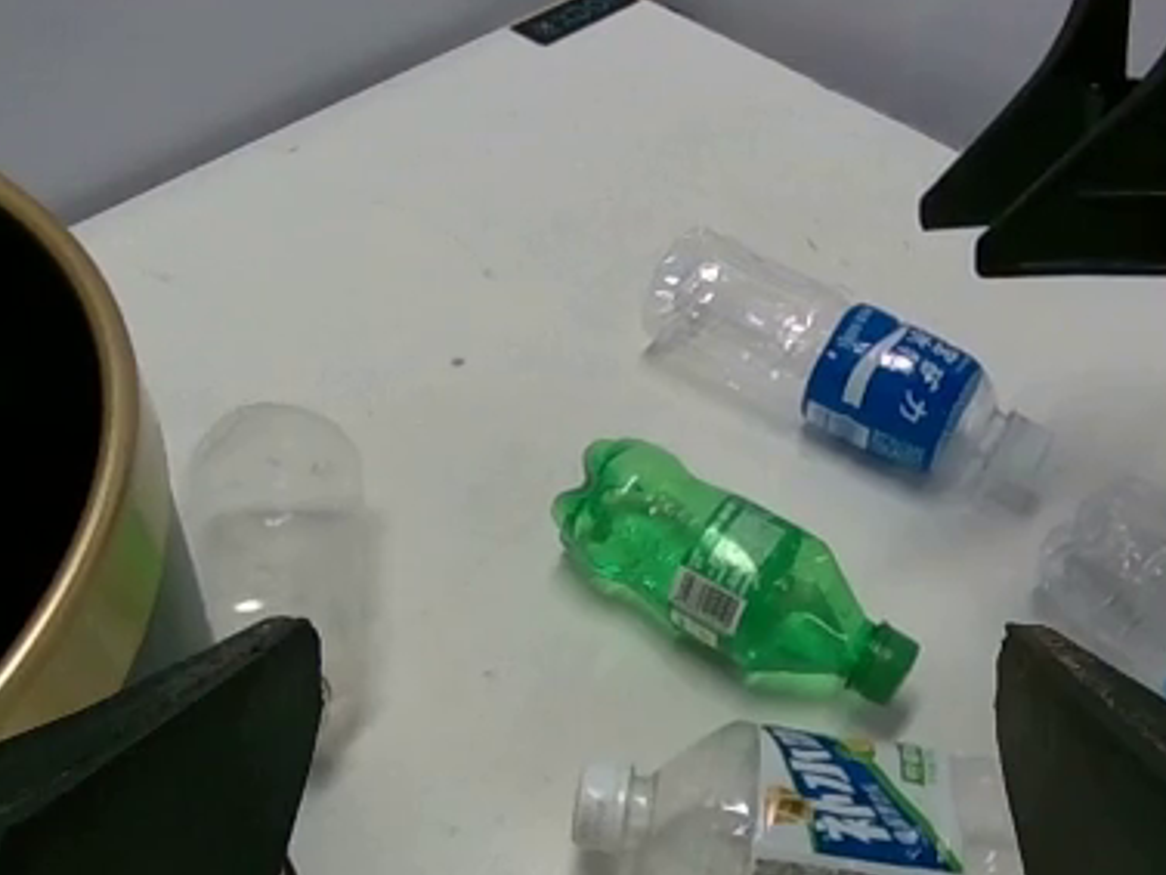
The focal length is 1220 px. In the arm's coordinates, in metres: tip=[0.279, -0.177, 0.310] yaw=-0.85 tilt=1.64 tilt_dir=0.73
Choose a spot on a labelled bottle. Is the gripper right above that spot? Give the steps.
Labelled bottle: pixel (796, 839)
Where the gripper would land: below the image
Gap right in the image ≈ 0.072 m
Gap up in the image ≈ 0.106 m
Image right, in the arm's axes = (cos(yaw), sin(yaw)) = (cos(-0.85), sin(-0.85)) = (0.660, -0.751)
Image up, in the arm's axes = (-sin(yaw), cos(yaw)) = (0.751, 0.660)
Move = gap right × image right + gap up × image up = 0.072 × (0.660, -0.751) + 0.106 × (0.751, 0.660) = (0.127, 0.016) m
Target = tip + move = (0.279, -0.177) + (0.127, 0.016) = (0.406, -0.161) m
Distance to move = √(0.127² + 0.016²) = 0.128 m
Lined up (within 0.02 m)? 0.128 ≥ 0.02, so no
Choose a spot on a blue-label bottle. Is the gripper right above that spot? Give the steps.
Blue-label bottle: pixel (858, 381)
Where the gripper would land: below the image
Gap right in the image ≈ 0.116 m
Gap up in the image ≈ 0.350 m
Image right, in the arm's axes = (cos(yaw), sin(yaw)) = (cos(-0.85), sin(-0.85)) = (0.660, -0.751)
Image up, in the arm's axes = (-sin(yaw), cos(yaw)) = (0.751, 0.660)
Move = gap right × image right + gap up × image up = 0.116 × (0.660, -0.751) + 0.350 × (0.751, 0.660) = (0.339, 0.144) m
Target = tip + move = (0.279, -0.177) + (0.339, 0.144) = (0.618, -0.033) m
Distance to move = √(0.339² + 0.144²) = 0.368 m
Lined up (within 0.02 m)? 0.368 ≥ 0.02, so no
